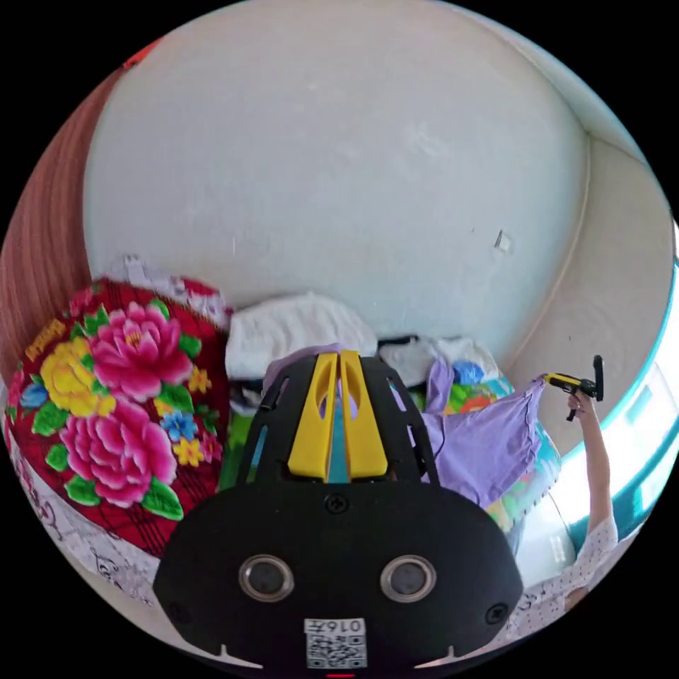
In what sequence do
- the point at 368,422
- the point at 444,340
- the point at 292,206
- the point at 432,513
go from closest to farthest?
1. the point at 432,513
2. the point at 368,422
3. the point at 292,206
4. the point at 444,340

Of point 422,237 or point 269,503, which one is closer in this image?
point 269,503

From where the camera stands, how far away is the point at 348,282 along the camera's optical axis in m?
0.82

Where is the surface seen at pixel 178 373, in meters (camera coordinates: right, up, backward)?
(-0.417, -0.073, -0.406)

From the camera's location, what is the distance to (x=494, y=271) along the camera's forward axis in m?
0.91

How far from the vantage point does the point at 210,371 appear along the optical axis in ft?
1.63

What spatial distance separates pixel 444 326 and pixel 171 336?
1.28 meters

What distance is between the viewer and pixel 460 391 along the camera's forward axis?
0.85 metres

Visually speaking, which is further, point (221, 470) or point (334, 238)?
point (334, 238)

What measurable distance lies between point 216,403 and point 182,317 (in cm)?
26.6

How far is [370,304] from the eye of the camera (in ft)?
3.01

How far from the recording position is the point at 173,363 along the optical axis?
404 millimetres

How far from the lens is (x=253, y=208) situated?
55.1cm

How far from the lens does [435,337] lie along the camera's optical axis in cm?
114.1

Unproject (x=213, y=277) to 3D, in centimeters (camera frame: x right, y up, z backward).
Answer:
(-50.4, 26.6, -66.2)

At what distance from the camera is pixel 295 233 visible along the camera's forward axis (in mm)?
646

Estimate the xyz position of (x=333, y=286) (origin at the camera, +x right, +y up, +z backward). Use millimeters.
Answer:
(-34, 251, -820)

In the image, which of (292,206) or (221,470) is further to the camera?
(292,206)

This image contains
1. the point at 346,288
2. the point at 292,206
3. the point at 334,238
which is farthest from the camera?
the point at 346,288

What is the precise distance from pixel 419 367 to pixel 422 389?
0.329 ft

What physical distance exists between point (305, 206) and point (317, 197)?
0.05m

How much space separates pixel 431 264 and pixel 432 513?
0.98 m

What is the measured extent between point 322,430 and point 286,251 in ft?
2.45
